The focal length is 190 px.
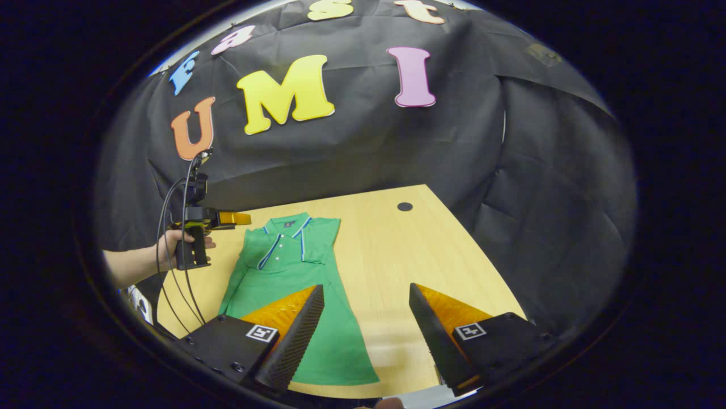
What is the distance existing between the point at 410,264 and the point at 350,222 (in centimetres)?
25.3

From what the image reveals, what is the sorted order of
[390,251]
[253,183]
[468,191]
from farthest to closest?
[468,191]
[253,183]
[390,251]

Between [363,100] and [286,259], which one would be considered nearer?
[286,259]

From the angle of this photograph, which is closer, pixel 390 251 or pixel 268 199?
pixel 390 251

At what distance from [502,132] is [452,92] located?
1.029 feet

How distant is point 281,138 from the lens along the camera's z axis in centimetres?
56.0

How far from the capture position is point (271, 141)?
1.839ft

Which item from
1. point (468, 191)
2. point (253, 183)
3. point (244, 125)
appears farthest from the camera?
point (468, 191)

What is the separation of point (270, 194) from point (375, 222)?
46.5 centimetres

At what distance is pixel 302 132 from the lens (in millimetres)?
559

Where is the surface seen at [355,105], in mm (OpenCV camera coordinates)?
(-27, -394, 519)

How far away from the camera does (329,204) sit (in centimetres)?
68.8

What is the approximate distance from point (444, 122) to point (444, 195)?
367mm

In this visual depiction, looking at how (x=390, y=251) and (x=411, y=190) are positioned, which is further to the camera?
(x=411, y=190)

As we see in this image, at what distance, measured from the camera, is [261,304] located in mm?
321

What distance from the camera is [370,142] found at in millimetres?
607

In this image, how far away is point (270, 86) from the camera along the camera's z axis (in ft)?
1.426

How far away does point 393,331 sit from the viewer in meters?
0.261

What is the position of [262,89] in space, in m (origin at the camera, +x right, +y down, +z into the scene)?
(-0.364, -0.489, 0.434)

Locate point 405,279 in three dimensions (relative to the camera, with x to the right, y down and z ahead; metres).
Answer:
(0.094, 0.175, 0.368)

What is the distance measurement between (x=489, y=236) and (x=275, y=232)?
37.96 inches

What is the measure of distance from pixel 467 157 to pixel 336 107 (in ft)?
1.845

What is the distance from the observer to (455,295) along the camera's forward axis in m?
0.303
